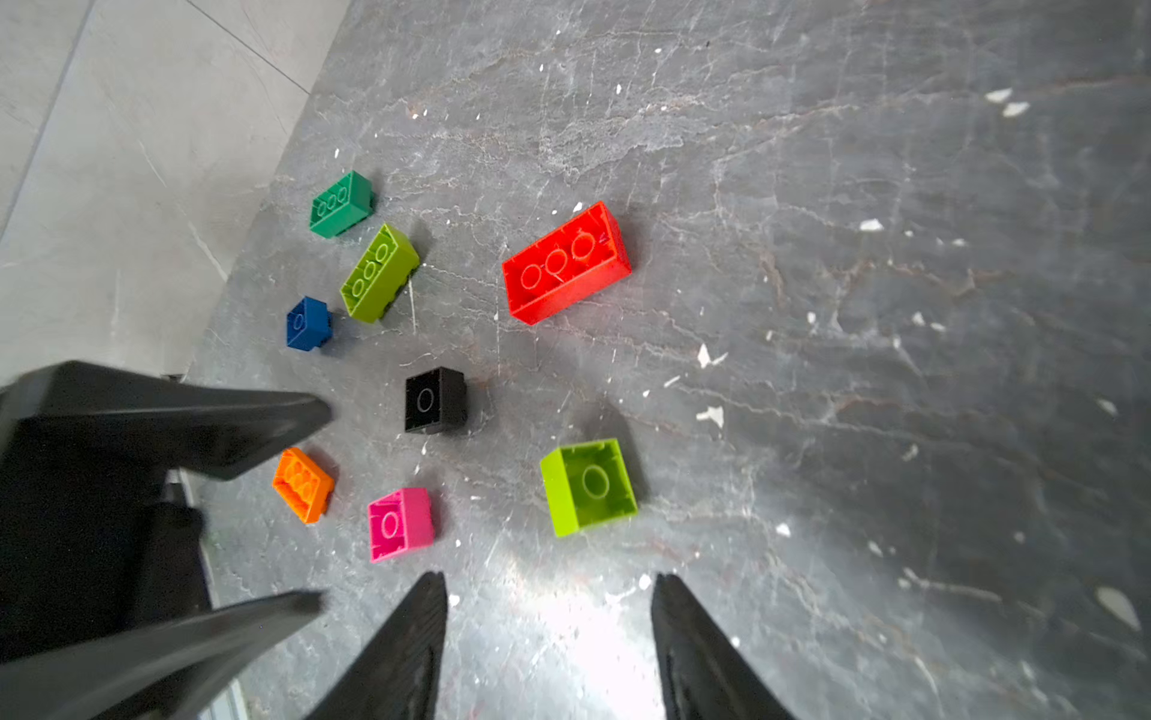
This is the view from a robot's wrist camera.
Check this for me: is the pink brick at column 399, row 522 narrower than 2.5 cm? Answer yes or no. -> no
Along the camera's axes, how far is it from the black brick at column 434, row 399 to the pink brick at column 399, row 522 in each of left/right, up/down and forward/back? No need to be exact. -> 2 cm to the left, then 7 cm down, then 0 cm back
